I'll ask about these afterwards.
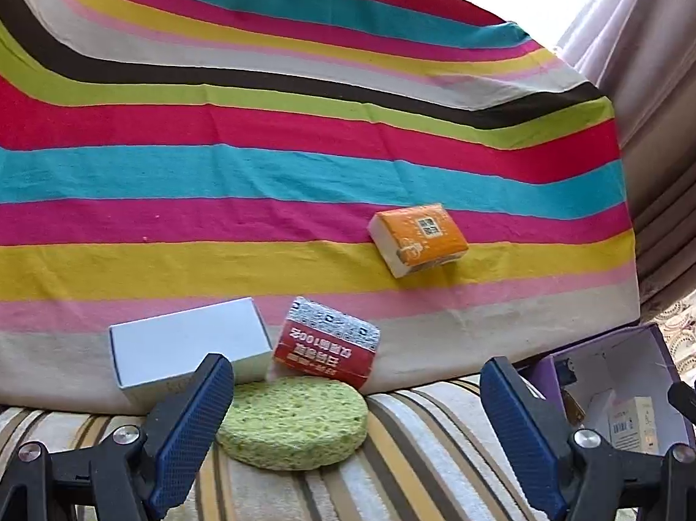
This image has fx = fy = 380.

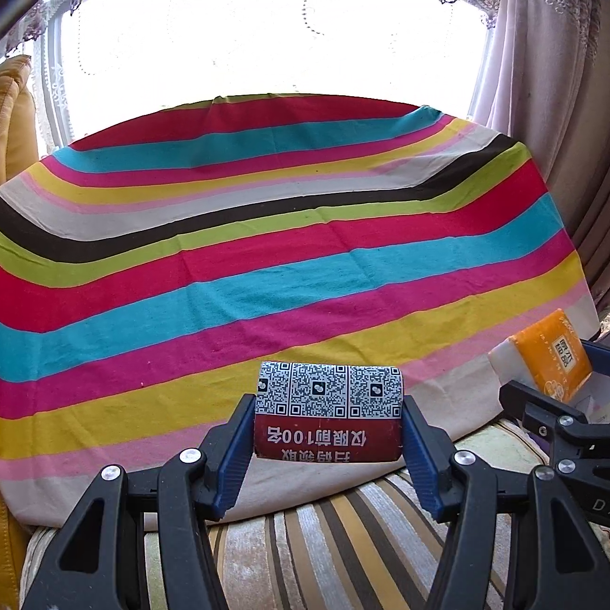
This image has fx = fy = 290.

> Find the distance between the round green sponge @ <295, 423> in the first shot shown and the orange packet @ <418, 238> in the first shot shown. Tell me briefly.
~180 millimeters
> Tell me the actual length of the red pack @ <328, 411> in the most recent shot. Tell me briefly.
Approximately 56 millimeters.
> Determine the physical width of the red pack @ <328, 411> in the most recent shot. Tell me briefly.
38 millimeters
